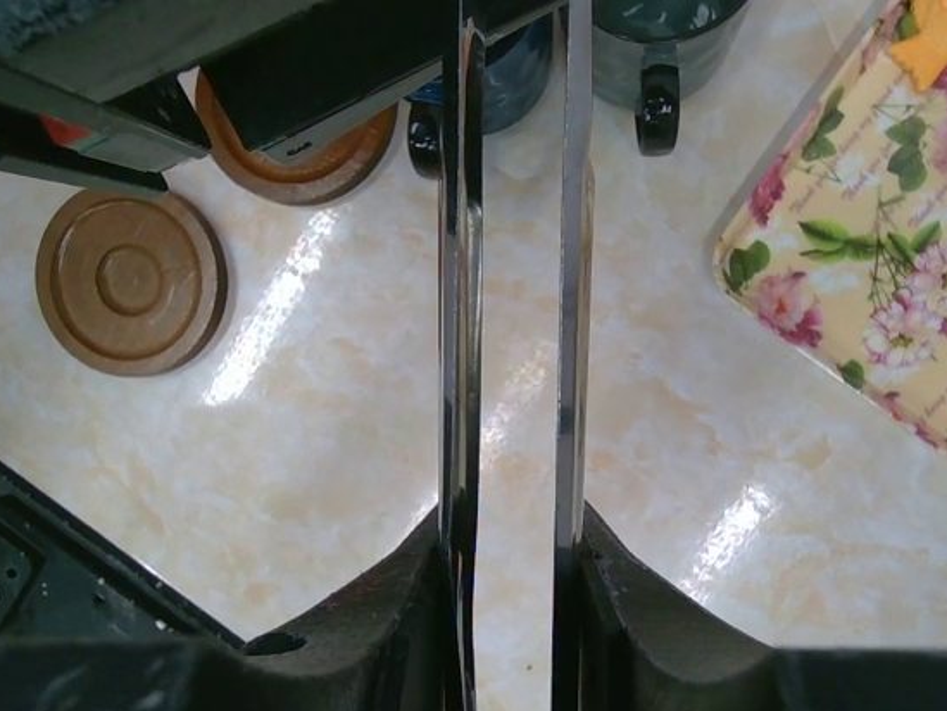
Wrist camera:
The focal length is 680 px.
### Would the floral tray @ (856, 249) mostly fit inside a crop of the image's right half?
yes

### The floral tray @ (856, 249) lands on which side, left or right, if the image is flipped top-to-bottom?
right

### Which half of the photo should I crop off to keep the fish-shaped pastry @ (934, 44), right or left?
left

### Which direction, left or right, would you tug the fish-shaped pastry to get it nearer the middle of the image?
left

